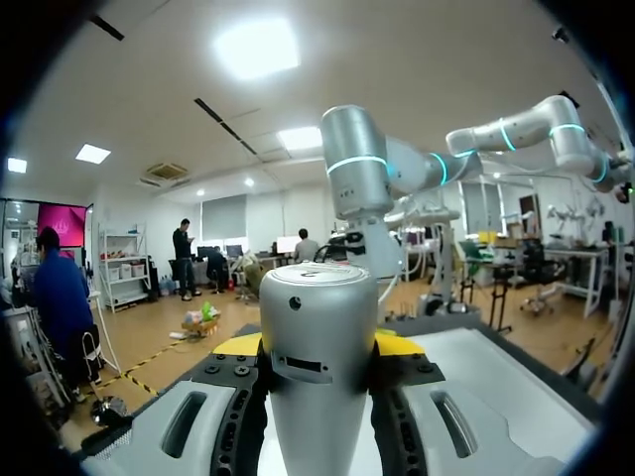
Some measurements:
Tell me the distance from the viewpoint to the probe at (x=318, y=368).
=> 0.069 meters
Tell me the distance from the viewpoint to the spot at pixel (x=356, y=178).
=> 0.283 meters
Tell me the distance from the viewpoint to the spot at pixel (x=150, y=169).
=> 2.734 meters
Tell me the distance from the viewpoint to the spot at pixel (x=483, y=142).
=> 0.423 meters
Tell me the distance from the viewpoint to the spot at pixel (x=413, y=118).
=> 2.339 meters
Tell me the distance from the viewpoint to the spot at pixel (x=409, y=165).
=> 0.334 meters
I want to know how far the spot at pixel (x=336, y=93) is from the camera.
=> 1.900 meters
